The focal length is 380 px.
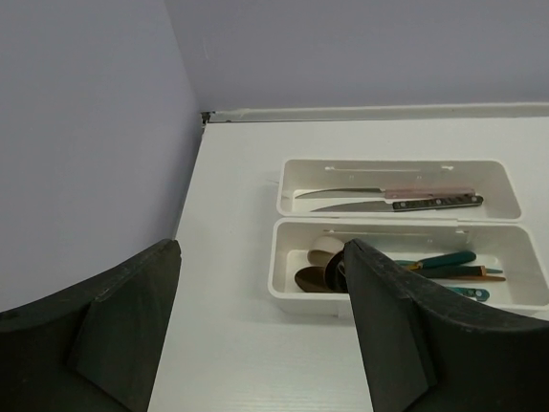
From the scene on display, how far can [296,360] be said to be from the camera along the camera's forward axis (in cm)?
39.0

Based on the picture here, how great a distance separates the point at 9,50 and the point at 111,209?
0.605 feet

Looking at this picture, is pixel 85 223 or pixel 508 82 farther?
pixel 508 82

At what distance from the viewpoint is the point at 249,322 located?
42.0 cm

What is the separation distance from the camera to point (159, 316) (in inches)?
4.93

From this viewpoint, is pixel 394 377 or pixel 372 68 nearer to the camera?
pixel 394 377

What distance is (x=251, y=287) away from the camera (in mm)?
446

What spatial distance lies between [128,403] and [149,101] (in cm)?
45.5

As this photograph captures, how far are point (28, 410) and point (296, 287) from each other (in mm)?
377

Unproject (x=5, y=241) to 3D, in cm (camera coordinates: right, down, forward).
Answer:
(-19.9, 2.6, 27.3)

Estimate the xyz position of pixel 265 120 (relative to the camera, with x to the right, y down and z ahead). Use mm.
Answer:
(-16, -147, 647)

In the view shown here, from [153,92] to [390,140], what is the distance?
355 mm

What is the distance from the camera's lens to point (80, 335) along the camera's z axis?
76mm

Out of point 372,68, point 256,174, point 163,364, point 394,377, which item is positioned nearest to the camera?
point 394,377

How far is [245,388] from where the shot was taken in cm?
37.9

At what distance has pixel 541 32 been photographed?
0.531m

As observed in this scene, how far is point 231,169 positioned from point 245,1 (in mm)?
241

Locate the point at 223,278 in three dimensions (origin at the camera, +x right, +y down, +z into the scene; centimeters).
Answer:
(-6.2, 8.8, 45.7)

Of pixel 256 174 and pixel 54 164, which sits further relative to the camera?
pixel 256 174

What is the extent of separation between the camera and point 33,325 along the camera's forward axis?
6.4cm

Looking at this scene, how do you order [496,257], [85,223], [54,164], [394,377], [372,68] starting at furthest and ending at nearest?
1. [372,68]
2. [496,257]
3. [85,223]
4. [54,164]
5. [394,377]

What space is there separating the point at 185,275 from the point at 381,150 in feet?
1.102

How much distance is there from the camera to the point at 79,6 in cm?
34.8
